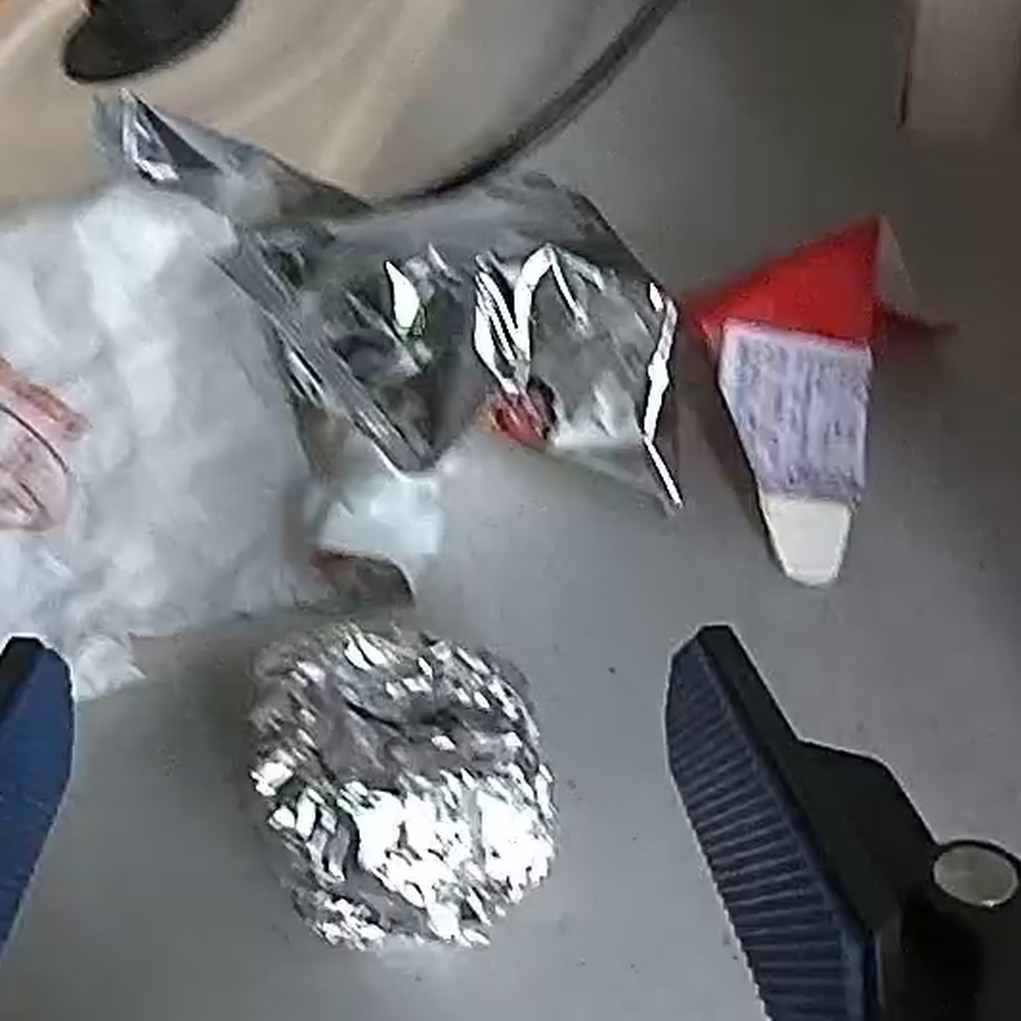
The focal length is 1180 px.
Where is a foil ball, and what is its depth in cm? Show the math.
Location: (398, 788)
Edge pixels: (250, 787), (552, 775)
Size in pixels = sqrt((552 - 250)**2 + (787 - 775)**2) = 302 px
Physical size ~ 4.3 cm
Distance = focal length * physical size / size in pixels = 1180 * 4.3 / 302 = 16.8 cm
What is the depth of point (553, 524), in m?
0.213
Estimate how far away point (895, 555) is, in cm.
18.6
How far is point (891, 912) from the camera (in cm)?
6.5
